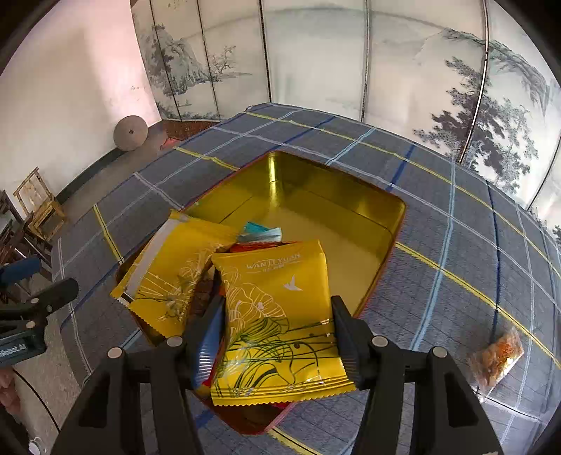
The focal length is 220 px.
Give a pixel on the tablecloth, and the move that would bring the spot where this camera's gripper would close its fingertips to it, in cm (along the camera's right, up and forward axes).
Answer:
(438, 224), offset (21.5, 6.1, 9.9)

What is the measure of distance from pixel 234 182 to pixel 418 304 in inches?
9.10

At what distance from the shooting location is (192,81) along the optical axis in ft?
3.778

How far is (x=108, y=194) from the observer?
0.327 m

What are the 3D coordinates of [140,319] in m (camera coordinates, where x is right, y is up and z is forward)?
(-0.102, -0.058, 0.131)

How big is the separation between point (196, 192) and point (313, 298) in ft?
0.836

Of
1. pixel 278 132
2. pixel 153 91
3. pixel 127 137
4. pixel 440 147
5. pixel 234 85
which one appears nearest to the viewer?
pixel 278 132

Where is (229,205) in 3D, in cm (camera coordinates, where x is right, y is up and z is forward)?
(-5.4, 4.3, 24.3)

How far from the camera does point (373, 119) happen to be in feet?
2.623

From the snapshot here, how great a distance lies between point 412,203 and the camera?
0.835 ft

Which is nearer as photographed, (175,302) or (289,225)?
(175,302)

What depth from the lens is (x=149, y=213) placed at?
10.82 inches

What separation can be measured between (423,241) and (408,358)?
0.665 feet

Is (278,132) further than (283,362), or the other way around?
(278,132)

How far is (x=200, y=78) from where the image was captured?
1.103 m

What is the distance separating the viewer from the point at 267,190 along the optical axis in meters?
0.278

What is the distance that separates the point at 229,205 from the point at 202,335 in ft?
0.614

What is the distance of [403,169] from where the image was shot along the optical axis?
308 mm
